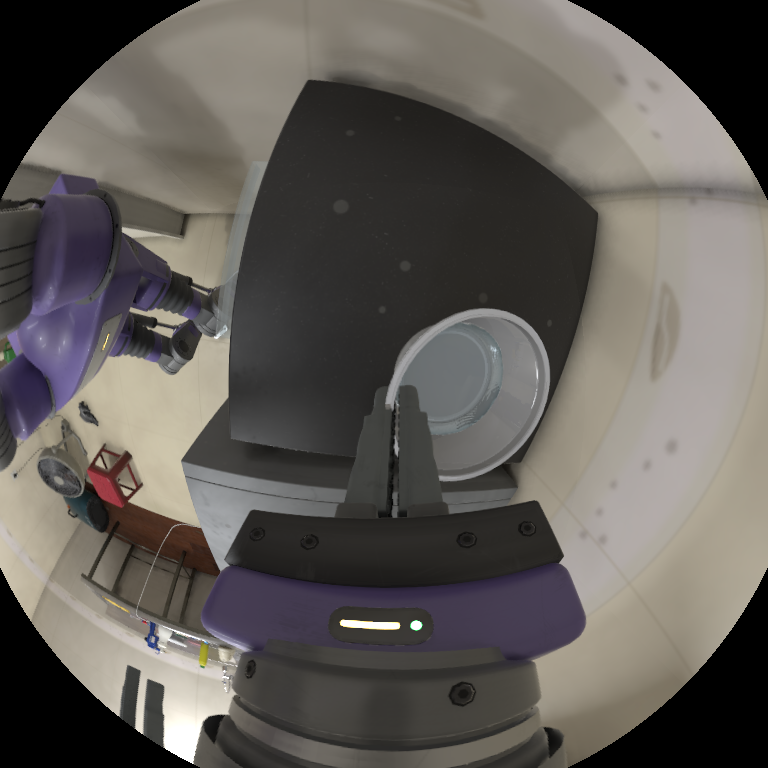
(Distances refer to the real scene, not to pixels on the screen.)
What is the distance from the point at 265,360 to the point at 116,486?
6.055 ft

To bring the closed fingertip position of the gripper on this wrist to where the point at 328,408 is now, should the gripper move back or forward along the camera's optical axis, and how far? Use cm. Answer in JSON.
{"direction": "forward", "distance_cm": 7.7}

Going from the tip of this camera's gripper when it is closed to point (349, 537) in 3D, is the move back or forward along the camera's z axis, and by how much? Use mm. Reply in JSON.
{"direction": "back", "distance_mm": 115}

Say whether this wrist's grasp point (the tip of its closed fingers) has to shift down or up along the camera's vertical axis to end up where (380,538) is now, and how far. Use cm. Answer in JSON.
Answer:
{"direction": "down", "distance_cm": 2.7}

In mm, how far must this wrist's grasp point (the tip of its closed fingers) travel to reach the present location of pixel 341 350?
84

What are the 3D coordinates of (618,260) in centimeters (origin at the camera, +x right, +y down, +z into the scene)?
(28.8, -15.2, 19.4)

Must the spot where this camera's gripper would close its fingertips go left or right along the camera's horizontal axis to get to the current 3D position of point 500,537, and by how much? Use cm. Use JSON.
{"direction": "right", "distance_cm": 1.8}

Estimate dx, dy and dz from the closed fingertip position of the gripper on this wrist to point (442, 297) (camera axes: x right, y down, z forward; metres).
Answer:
(0.045, -0.089, 0.056)

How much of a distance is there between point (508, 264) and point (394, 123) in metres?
0.182

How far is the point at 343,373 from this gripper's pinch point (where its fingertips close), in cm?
8.3

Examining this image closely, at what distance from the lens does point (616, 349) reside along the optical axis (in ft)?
0.678

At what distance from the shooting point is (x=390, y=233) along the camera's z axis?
0.636 feet

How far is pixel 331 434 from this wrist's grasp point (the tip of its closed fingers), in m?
0.116

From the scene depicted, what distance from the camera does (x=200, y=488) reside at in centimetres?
23.1

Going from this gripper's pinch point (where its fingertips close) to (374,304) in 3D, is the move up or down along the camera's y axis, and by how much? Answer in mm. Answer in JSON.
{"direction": "up", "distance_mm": 78}

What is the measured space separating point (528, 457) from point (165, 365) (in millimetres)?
914

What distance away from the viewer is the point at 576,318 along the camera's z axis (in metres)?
0.260

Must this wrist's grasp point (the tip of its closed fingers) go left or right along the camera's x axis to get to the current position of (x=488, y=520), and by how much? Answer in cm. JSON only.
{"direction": "right", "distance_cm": 1.7}

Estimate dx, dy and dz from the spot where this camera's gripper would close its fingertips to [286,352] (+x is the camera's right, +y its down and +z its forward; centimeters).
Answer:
(-9.6, -3.7, 4.9)

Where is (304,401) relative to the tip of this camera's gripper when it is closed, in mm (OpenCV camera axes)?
(-85, 8, 70)
